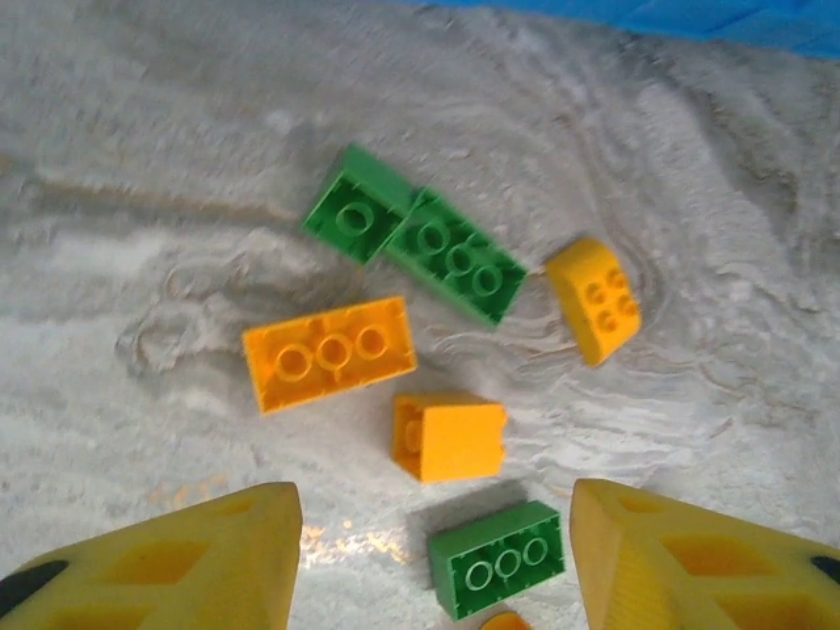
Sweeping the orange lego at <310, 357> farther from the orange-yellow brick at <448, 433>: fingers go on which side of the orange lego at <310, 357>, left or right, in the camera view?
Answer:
Right.
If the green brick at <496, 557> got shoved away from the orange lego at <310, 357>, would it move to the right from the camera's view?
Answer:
Yes.
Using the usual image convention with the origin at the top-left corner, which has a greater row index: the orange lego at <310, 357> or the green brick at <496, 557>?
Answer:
The green brick.
